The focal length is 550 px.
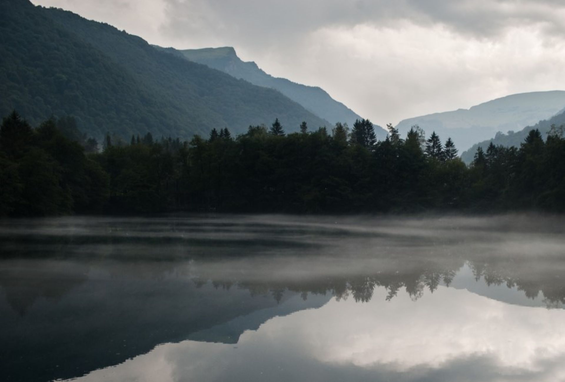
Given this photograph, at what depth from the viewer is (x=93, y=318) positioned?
15.9 m

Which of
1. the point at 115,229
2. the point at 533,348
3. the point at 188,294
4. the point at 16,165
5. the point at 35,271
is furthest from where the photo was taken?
the point at 16,165

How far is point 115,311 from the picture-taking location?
16875 millimetres

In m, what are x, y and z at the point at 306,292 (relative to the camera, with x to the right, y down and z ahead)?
(0.91, 3.81, 20.55)

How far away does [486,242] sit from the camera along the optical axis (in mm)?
40906

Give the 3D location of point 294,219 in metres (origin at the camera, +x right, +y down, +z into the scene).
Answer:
(1.55, 3.67, 71.69)

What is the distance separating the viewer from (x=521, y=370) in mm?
12328

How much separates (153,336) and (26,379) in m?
3.74

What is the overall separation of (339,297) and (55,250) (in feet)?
60.9

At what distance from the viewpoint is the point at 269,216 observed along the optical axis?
257 feet

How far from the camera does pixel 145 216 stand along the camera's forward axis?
2997 inches

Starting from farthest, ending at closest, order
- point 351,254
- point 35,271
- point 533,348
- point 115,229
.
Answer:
point 115,229, point 351,254, point 35,271, point 533,348

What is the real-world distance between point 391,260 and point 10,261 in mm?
19078

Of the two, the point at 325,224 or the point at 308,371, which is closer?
the point at 308,371

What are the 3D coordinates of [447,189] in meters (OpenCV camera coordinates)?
(22.83, -0.27, 76.19)

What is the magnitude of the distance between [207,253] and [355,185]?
4802 centimetres

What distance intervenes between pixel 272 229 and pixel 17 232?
851 inches

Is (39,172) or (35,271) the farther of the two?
(39,172)

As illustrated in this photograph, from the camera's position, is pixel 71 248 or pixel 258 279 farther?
pixel 71 248

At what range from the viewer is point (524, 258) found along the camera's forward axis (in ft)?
102

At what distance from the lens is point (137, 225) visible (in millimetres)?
55469

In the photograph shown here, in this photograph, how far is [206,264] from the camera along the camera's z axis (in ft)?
89.6

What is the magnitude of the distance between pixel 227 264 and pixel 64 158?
55163 millimetres
